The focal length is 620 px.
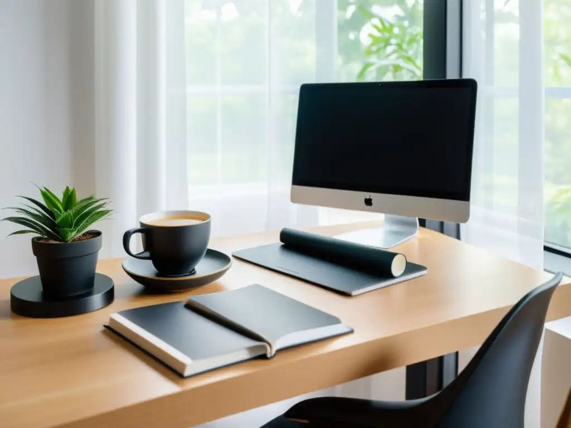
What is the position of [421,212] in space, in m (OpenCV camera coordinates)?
(0.32, 0.00, 1.45)

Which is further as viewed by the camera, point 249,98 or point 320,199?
point 249,98

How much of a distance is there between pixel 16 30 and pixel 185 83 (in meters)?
0.46

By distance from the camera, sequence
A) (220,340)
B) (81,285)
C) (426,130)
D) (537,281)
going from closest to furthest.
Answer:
1. (220,340)
2. (81,285)
3. (537,281)
4. (426,130)

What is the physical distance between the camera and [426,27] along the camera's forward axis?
203 centimetres

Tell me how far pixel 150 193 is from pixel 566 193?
117cm

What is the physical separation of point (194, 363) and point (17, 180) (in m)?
1.11

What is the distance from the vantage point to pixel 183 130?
1802 millimetres

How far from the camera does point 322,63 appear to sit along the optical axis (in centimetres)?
194

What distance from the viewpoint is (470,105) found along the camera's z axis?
4.59 ft

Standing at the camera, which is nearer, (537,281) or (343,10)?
(537,281)

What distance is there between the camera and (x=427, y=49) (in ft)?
6.66

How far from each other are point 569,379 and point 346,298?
0.77m

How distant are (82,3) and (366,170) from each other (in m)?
0.89

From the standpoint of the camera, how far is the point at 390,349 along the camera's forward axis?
95cm

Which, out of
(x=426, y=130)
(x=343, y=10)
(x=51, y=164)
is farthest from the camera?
(x=343, y=10)

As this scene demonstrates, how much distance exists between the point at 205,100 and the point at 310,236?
705mm

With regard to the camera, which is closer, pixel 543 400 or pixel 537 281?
pixel 537 281

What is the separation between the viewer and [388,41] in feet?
6.90

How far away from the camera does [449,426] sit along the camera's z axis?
0.82 metres

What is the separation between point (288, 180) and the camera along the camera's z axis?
197 cm

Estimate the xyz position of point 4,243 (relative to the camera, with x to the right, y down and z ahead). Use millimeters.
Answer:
(-768, 80, 1693)

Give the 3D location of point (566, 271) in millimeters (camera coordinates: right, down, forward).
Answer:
(776, 159, 1706)
